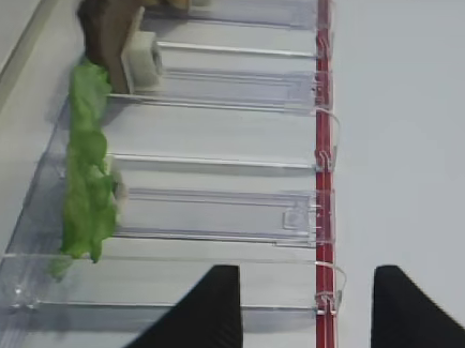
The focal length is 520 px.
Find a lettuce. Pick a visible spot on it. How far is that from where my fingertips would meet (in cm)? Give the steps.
Where the fingertips would meet: pixel (308, 291), depth ≈ 12.2 cm
Lettuce: pixel (89, 211), depth ≈ 24.5 cm
Forward = object depth - fingertip depth = 24.5 - 12.2 = 12.3 cm
Right of the fingertips ≈ -10.3 cm
Down from the fingertips ≈ -1.2 cm
Distance = sqrt(forward^2 + right^2 + down^2) = sqrt(12.3^2 + (-10.3)^2 + (-1.2)^2) = 16.1 cm
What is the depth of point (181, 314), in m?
0.092
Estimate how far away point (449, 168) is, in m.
0.370
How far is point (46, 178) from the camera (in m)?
0.338
